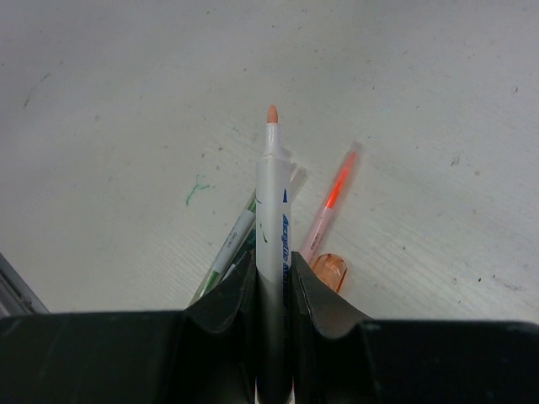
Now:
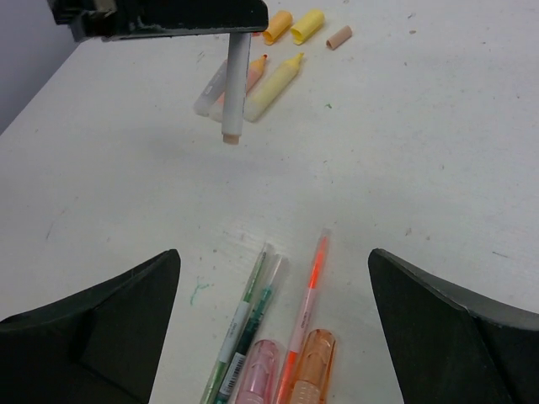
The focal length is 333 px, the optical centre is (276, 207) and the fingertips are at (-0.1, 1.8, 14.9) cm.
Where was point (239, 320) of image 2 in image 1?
[240, 230]
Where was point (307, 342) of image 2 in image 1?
[316, 264]
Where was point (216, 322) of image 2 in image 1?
[213, 229]
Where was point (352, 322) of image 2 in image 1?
[369, 252]
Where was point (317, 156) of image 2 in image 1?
[360, 52]
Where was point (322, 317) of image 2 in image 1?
[337, 241]
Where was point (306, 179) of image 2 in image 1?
[342, 79]
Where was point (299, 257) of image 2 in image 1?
[319, 170]
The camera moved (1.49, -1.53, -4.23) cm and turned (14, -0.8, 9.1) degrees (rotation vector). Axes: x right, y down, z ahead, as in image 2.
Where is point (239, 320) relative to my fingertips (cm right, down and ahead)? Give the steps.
Match in image 1: (240, 230)
Lens distortion: small
Corrected for the turn = (240, 230) rotated by (-14, 0.8, -9.1) degrees = (254, 320)
Disparity in x = 254 - 239 = 15 px
Pixels from centre = 254 - 276 = -22 px
Depth = (focal length * move right - pixels from centre * move ahead) / disparity = (333 * 1.49 - (-22) * (-4.23)) / 15 = (496.17 - 93.06) / 15 = 403.11 / 15 = 26.9 cm
Right of the camera = (x - centre x) * depth / focal length = (239 - 276) * 26.9 / 333 = -3.0 cm
Down from the camera = (y - centre y) * depth / focal length = (320 - 207) * 26.9 / 333 = 9.1 cm
Offset = (right, down, depth) - fingertips = (-3.0, 9.1, 26.9) - (-0.1, 1.8, 14.9) = (-2.9, 7.3, 12.0) cm
Between the fingers? no
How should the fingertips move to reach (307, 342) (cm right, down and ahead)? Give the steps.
Match in image 1: (316, 264)
Lens distortion: small
Corrected for the turn = (316, 264) rotated by (-14, 0.8, -9.1) degrees = (340, 345)
Disparity in x = 340 - 307 = 33 px
Pixels from centre = 340 - 276 = 64 px
Depth = (focal length * move right - pixels from centre * move ahead) / disparity = (333 * 1.49 - 64 * (-4.23)) / 33 = (496.17 - (-270.72)) / 33 = 766.89 / 33 = 23.2 cm
Right of the camera = (x - centre x) * depth / focal length = (307 - 276) * 23.2 / 333 = 2.2 cm
Down from the camera = (y - centre y) * depth / focal length = (342 - 207) * 23.2 / 333 = 9.4 cm
Offset = (right, down, depth) - fingertips = (2.2, 9.4, 23.2) - (-0.1, 1.8, 14.9) = (2.3, 7.6, 8.3) cm
Between the fingers? no
